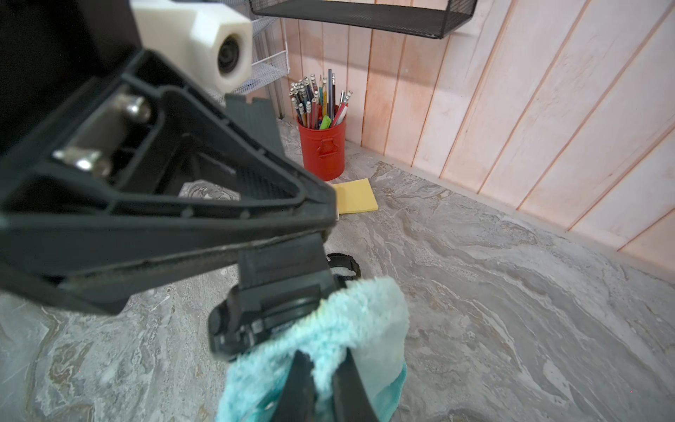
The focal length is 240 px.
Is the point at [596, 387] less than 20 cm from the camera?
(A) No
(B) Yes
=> (A)
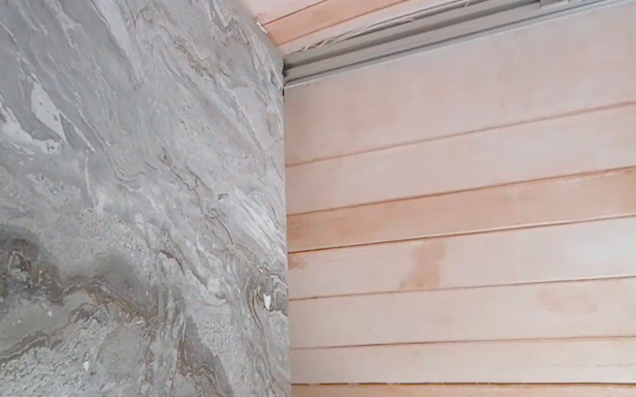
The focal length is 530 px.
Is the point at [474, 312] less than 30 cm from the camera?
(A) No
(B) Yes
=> (A)
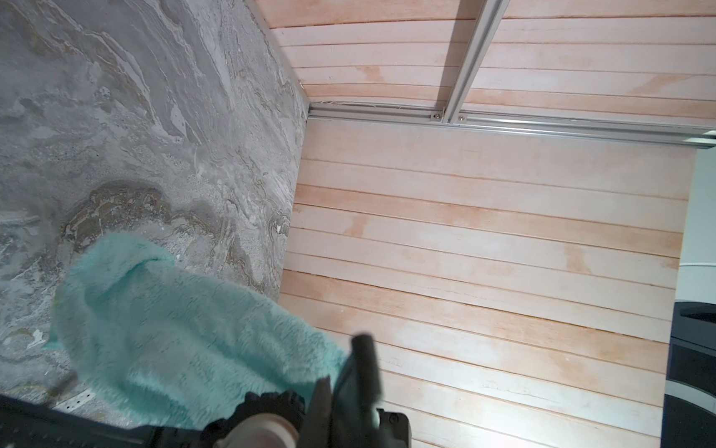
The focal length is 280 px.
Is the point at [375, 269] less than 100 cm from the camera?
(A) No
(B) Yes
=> (B)
